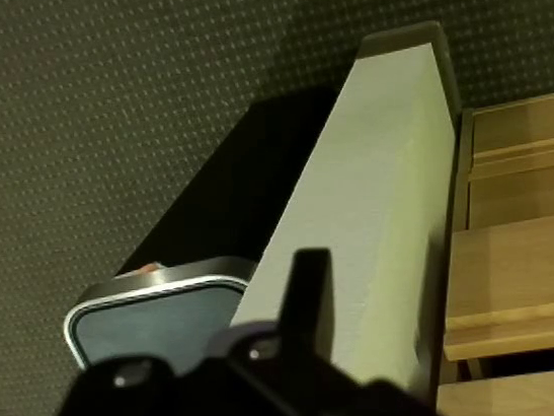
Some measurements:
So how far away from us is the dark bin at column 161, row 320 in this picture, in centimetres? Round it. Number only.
87
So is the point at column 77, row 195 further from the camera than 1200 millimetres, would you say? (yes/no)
Yes
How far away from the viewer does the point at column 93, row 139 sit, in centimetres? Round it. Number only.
156
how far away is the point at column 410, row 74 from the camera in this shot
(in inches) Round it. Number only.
43
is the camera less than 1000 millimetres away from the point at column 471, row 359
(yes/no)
Yes
